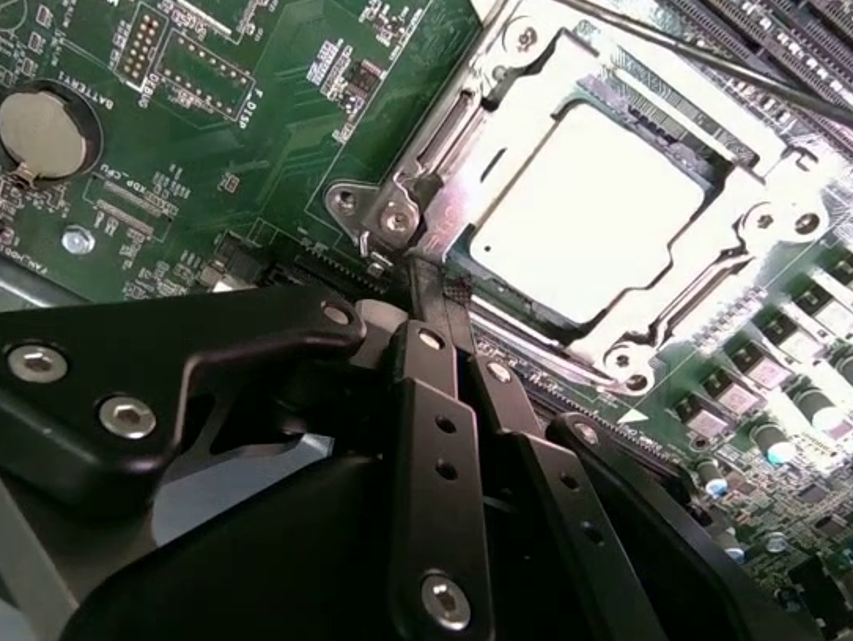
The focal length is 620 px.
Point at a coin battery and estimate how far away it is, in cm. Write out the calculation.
Location: (40, 133)
Edge pixels: (6, 151), (92, 109)
Size in pixels = √((92 - 6)² + (151 - 109)²) = 96 px
True size ≈ 2.2 cm
Depth = focal length · true size / size in pixels = 620 · 2.2 / 96 = 14.2 cm
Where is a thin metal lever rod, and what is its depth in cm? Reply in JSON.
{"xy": [731, 73], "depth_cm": 12.9}
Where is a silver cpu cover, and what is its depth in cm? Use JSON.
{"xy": [753, 172], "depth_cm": 13.6}
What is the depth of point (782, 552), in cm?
20.5
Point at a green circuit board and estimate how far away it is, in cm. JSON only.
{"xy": [273, 85], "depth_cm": 13.7}
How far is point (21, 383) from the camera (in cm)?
6.9
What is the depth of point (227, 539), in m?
0.069
